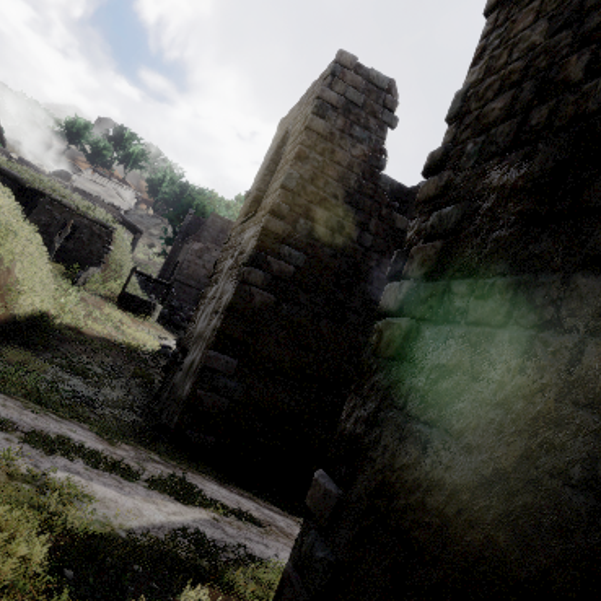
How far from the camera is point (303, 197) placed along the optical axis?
12.8 metres

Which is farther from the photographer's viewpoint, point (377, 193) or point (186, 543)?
point (377, 193)

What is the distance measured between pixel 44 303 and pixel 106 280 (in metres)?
10.5

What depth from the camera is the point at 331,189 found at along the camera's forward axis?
1302 cm

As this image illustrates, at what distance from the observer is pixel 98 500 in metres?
6.65

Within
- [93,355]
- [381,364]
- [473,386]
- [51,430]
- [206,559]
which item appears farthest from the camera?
[93,355]

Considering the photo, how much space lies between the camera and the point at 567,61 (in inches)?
161

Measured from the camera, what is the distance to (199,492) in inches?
357

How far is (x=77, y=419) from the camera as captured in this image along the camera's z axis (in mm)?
10049

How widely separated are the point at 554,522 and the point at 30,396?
29.4ft

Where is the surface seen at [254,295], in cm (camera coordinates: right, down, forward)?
(-100, -16, 1244)

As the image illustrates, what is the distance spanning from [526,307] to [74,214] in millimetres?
27428

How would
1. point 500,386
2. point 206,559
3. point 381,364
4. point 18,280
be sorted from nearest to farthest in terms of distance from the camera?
point 500,386 → point 381,364 → point 206,559 → point 18,280

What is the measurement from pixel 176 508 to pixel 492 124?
253 inches

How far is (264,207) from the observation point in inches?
536

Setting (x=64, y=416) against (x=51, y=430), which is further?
(x=64, y=416)

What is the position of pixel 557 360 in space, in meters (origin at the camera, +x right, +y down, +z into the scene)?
(1.55, 0.36, 3.02)

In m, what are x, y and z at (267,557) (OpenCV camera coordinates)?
(-0.37, 3.37, 7.38)

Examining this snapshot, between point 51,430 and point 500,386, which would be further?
point 51,430

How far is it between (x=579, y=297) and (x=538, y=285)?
1.33 feet

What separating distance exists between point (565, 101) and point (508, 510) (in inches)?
122

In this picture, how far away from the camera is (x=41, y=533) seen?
223 inches

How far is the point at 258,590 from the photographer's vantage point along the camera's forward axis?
6676mm
